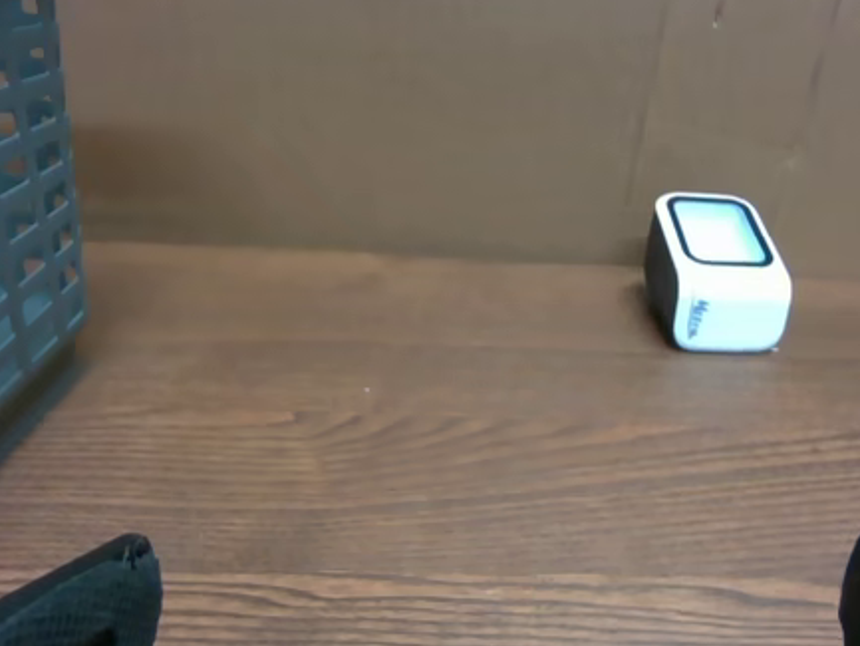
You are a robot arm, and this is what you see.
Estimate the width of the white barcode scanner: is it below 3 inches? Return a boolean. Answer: False
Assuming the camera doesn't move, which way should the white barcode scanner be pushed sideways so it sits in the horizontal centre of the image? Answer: Left.
